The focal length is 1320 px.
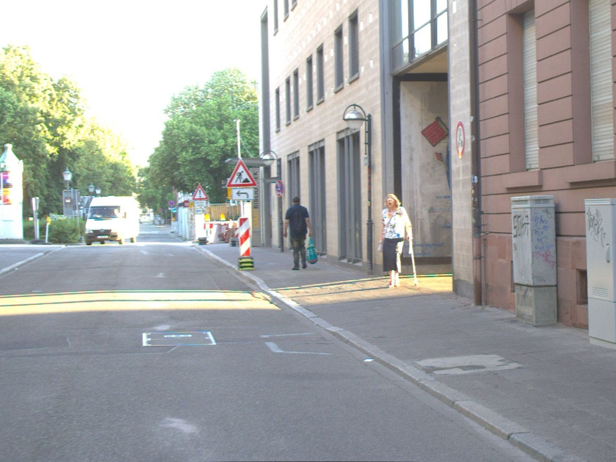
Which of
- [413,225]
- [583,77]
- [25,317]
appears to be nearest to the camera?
[583,77]

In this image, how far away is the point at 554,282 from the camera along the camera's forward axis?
1572cm

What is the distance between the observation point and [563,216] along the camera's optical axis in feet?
51.6

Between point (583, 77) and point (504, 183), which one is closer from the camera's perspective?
point (583, 77)

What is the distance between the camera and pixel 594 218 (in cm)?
1371

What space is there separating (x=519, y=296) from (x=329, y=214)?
2041 cm

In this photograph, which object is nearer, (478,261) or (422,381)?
(422,381)

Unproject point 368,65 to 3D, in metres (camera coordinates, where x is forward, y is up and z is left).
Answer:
(30.43, 3.80, -1.39)

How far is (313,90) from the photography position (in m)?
41.0

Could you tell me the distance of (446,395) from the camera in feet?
36.2

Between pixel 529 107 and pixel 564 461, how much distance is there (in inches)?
410

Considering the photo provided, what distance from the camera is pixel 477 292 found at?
20412mm

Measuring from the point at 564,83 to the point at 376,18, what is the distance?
13730 mm

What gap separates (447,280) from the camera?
2523 cm

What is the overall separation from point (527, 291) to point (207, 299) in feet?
28.4

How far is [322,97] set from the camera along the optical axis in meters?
40.1

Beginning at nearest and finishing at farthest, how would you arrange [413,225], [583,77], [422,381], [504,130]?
1. [422,381]
2. [583,77]
3. [504,130]
4. [413,225]

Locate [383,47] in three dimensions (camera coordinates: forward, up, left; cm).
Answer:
(2828, 391, -162)

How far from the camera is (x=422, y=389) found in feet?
38.1

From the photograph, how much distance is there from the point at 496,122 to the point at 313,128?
22.2 metres

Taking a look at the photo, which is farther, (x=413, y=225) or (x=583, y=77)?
(x=413, y=225)

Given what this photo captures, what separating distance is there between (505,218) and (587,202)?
3.65 metres

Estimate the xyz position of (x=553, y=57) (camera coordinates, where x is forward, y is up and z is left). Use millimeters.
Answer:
(16230, 2122, -3024)
